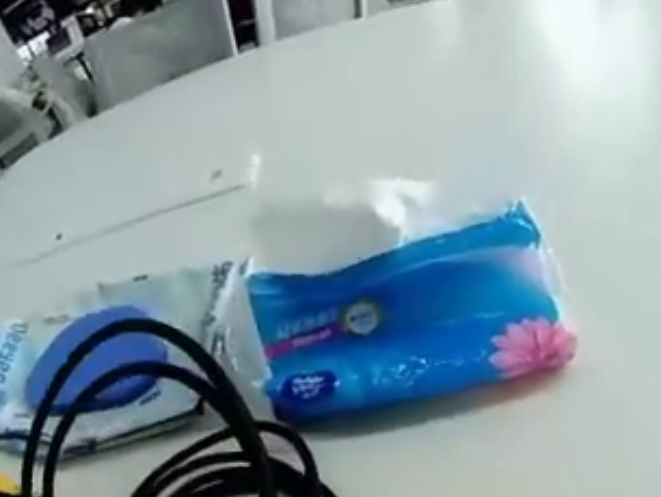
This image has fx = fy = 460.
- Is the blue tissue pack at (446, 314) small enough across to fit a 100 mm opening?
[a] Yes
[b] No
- a
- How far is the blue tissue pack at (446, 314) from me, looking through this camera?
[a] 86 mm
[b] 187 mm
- b
